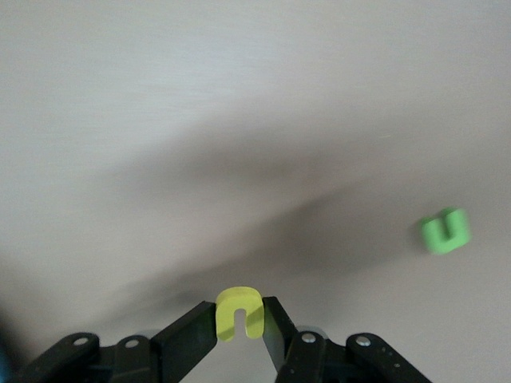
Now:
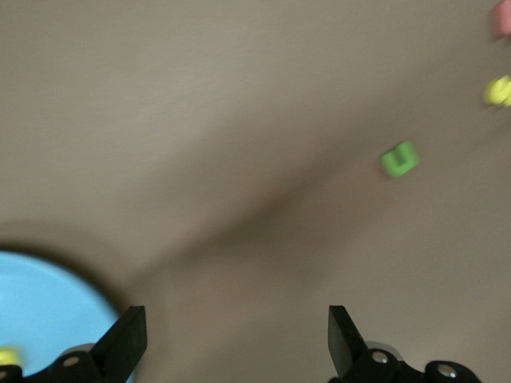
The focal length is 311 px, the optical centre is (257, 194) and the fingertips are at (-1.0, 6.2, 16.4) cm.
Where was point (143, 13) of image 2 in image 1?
out of view
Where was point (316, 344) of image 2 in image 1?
out of view
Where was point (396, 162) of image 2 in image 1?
[440, 234]
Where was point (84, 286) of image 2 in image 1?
out of view
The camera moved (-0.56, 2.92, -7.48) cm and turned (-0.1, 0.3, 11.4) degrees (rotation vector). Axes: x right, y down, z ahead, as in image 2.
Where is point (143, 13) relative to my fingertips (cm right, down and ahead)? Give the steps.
Match in image 1: out of view, so can't triangulate
Depth ~ 21.7 cm
Right of the camera ~ -8.1 cm
Down from the camera ~ -12.9 cm
From the fingertips = (right, down, depth) - fingertips = (-8.1, -12.9, 21.7) - (-1.0, 6.2, 16.4) = (-7.1, -19.1, 5.3) cm
Between the fingers? no
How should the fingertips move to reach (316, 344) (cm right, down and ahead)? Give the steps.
Match in image 1: out of view, so can't triangulate
Depth ~ 29.3 cm
Right of the camera = (x - centre x) * depth / focal length = (316 - 257) * 29.3 / 311 = 5.6 cm
Down from the camera = (y - centre y) * depth / focal length = (344 - 194) * 29.3 / 311 = 14.1 cm
From the fingertips = (right, down, depth) - fingertips = (5.6, 14.1, 29.3) - (-1.0, 6.2, 16.4) = (6.6, 7.9, 12.9) cm
Between the fingers? no
